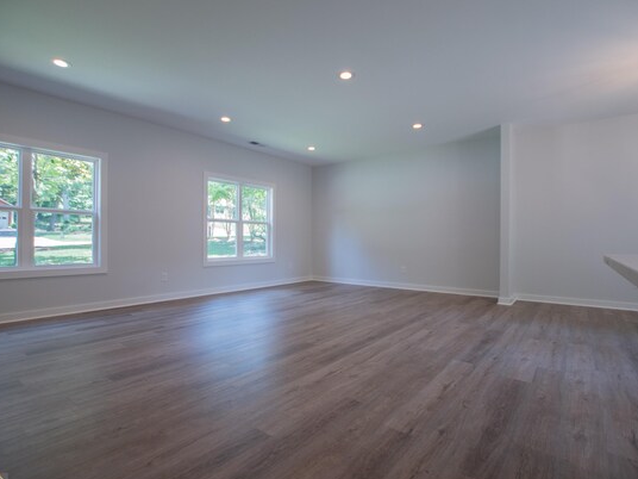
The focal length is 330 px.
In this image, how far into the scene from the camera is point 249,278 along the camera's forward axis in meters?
6.42

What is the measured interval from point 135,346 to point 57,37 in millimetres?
2744

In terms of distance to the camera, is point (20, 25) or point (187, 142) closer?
point (20, 25)

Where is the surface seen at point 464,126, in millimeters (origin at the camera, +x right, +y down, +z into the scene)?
(2189, -1690, 4998)

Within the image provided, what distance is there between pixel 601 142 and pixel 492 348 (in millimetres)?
3915

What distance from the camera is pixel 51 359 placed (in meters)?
2.54

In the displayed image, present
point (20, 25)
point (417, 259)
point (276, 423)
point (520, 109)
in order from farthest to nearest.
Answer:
point (417, 259) > point (520, 109) > point (20, 25) > point (276, 423)

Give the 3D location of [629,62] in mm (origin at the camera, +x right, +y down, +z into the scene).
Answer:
(2960, -1688, 3214)

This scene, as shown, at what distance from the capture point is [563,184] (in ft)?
16.4

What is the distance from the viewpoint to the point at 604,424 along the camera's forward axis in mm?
1730

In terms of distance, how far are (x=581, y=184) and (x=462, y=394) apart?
14.7 ft

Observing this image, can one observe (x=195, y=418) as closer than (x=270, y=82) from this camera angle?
Yes

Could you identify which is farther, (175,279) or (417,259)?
(417,259)

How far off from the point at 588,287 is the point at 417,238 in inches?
104

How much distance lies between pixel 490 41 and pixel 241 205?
468cm

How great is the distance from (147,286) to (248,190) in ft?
8.65

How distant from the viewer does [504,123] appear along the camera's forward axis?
4.84 metres

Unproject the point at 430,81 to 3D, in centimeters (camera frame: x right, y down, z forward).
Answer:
(120, -170, 358)

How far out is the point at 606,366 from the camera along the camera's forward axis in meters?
2.54

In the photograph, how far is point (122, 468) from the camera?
1337 mm

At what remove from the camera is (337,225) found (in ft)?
24.5

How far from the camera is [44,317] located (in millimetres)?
3879

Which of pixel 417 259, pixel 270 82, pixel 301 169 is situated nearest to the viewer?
pixel 270 82
